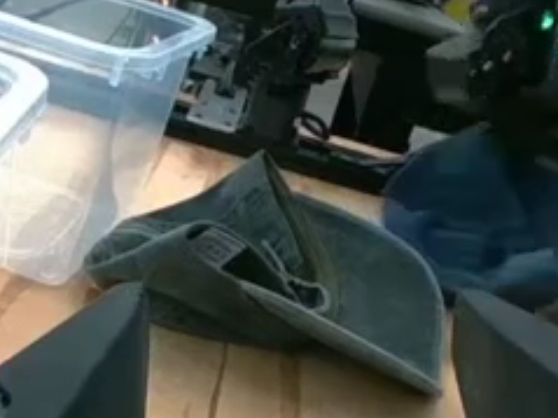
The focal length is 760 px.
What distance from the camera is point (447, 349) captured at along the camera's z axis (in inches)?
17.02

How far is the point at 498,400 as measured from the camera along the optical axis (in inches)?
3.69

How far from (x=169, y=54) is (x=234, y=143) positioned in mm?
281

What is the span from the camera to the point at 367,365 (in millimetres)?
379

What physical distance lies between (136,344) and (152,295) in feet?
0.96

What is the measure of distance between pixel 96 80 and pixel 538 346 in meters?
0.32

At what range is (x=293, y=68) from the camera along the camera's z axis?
700mm

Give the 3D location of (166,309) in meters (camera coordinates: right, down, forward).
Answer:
(-0.056, 0.050, 0.374)

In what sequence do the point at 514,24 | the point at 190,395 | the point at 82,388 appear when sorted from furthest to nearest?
the point at 514,24 > the point at 190,395 > the point at 82,388

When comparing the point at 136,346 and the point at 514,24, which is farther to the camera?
the point at 514,24

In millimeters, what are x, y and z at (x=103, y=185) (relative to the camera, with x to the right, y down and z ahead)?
(-97, -13, 411)

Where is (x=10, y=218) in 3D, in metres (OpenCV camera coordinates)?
(-0.144, 0.005, 0.399)

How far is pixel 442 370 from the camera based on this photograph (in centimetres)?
39.7

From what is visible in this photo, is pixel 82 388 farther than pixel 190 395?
No

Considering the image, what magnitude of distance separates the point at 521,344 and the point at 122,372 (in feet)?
0.15

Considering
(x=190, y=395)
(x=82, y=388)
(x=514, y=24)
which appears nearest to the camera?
(x=82, y=388)

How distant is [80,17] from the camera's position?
0.53 metres

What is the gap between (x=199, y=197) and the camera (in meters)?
0.45

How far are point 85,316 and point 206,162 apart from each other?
55.5 cm

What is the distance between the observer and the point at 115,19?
52.9 centimetres

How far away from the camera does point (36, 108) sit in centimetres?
25.9
